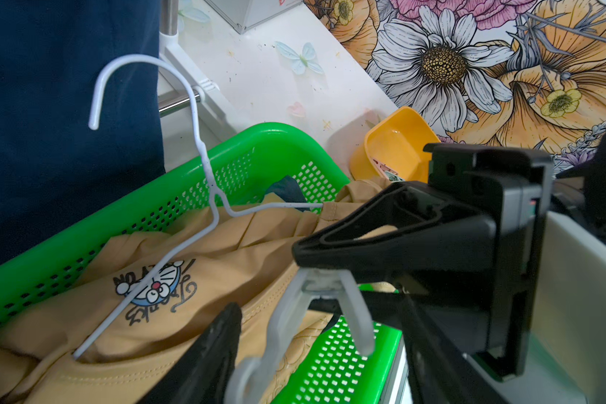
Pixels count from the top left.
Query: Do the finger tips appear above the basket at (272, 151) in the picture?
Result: no
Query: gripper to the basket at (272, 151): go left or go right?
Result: left
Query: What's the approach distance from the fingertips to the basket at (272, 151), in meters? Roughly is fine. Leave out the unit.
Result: 0.23
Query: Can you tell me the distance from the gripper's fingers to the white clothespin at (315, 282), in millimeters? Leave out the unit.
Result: 14
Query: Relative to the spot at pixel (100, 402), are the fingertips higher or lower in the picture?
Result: higher
